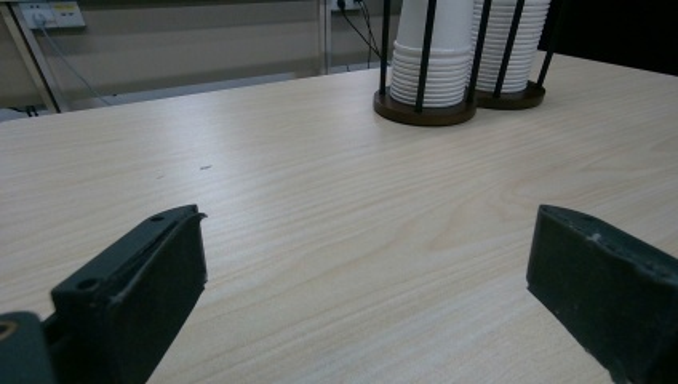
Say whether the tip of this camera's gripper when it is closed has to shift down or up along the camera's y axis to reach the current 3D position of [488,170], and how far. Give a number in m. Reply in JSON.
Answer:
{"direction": "up", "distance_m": 0.024}

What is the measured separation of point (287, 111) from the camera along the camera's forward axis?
36.6 cm

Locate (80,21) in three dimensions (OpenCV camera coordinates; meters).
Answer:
(-0.961, -0.636, 1.281)

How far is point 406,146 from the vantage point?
296mm

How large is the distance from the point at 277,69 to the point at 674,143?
1.606m

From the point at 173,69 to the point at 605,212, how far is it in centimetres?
164.7

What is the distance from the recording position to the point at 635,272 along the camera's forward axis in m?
0.062

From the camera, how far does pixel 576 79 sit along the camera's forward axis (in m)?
0.469

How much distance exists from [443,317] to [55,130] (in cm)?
37.2

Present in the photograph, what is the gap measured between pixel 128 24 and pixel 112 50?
12.1 cm

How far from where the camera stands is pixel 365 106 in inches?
14.96

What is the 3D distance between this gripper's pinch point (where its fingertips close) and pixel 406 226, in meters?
0.099

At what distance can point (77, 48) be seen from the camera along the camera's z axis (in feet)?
4.330

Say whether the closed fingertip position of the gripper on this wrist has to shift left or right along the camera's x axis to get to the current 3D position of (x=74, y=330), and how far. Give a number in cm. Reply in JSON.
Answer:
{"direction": "left", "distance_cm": 5.2}

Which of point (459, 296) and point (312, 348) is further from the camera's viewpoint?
point (459, 296)

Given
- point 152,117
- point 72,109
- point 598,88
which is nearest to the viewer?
point 152,117

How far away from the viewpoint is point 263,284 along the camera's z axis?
0.553 ft

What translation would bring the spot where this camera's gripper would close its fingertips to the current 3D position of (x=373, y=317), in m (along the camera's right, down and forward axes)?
(0.006, 0.048, 0.040)

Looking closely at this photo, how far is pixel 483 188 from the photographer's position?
242mm

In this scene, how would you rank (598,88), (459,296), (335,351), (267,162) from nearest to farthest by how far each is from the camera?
(335,351)
(459,296)
(267,162)
(598,88)

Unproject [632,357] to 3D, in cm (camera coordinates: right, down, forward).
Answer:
(5.4, 3.0, 6.3)

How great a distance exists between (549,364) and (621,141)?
26.7cm

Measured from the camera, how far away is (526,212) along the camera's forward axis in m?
0.219

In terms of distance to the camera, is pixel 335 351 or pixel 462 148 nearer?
pixel 335 351

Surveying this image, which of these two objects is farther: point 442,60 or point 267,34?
point 267,34

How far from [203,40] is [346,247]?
5.183 feet

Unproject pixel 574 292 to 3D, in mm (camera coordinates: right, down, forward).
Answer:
(52, 22, 75)
